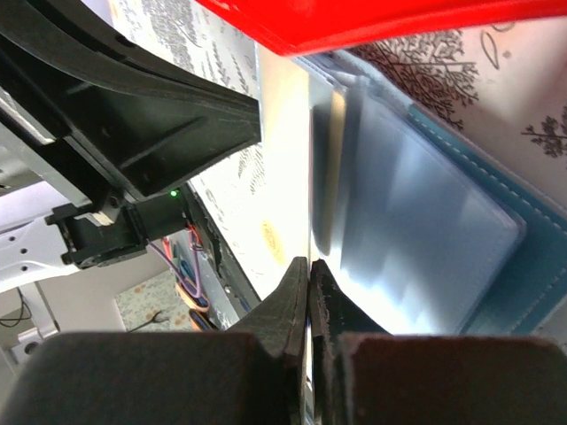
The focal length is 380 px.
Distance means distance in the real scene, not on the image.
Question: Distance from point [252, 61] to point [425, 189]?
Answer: Close to 13 cm.

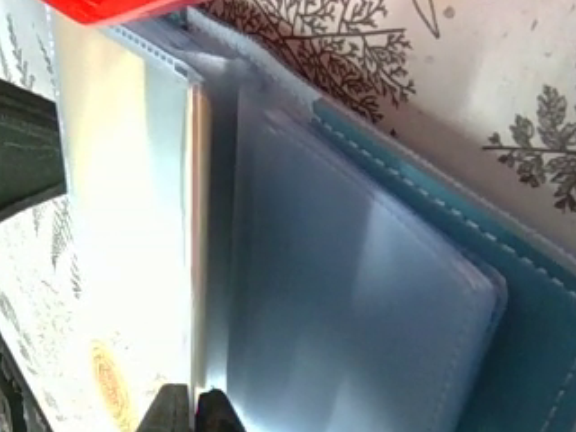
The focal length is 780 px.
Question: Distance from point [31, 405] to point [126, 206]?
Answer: Close to 28 cm.

